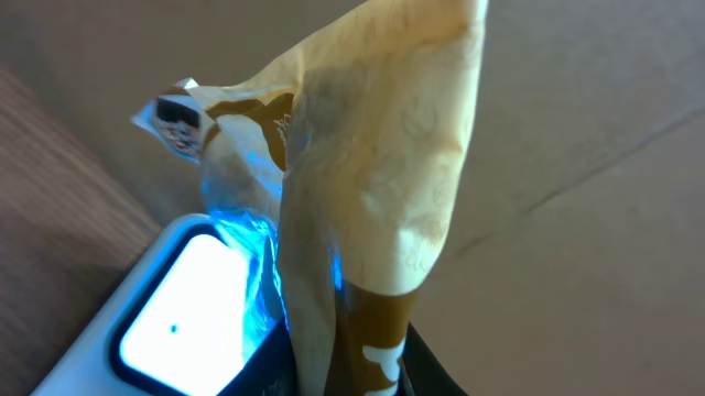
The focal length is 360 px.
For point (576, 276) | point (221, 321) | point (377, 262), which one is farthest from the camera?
point (576, 276)

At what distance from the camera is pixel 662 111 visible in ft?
0.709

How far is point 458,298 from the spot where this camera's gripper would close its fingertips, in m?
0.210

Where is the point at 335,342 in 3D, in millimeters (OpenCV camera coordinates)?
(-3, 27, 67)

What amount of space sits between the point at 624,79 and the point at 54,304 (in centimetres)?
36.0

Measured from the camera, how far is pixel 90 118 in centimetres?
29.0

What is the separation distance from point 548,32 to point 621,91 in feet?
0.192

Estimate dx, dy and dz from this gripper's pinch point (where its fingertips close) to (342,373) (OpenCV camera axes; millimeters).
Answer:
(-1, -1, -27)

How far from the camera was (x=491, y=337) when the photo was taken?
0.938ft

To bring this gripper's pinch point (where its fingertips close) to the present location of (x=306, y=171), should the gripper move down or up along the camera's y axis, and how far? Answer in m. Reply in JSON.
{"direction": "up", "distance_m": 0.040}

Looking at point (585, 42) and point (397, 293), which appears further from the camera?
point (585, 42)

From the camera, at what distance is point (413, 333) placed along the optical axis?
0.076 m

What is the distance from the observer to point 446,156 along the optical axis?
0.061 m

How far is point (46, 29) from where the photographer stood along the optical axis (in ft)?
0.900

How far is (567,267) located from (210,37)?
0.306 meters

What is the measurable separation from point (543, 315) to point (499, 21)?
21.4 cm

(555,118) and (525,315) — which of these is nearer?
(555,118)

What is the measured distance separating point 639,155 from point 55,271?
0.368m

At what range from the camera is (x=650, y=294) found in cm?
25.3

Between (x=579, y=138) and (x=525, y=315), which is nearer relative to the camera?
(x=579, y=138)

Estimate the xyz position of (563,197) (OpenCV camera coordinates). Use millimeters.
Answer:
(146, 1, 243)

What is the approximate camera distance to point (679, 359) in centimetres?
26.4

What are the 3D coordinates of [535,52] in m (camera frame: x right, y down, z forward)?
(0.115, -0.089, 0.219)

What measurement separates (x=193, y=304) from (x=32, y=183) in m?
0.153

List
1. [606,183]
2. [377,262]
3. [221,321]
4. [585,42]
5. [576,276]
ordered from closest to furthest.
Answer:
[377,262] < [221,321] < [585,42] < [606,183] < [576,276]

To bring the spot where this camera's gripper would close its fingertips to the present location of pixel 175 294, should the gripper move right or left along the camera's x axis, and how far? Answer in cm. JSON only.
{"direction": "left", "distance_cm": 8.6}

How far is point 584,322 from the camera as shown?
10.57 inches
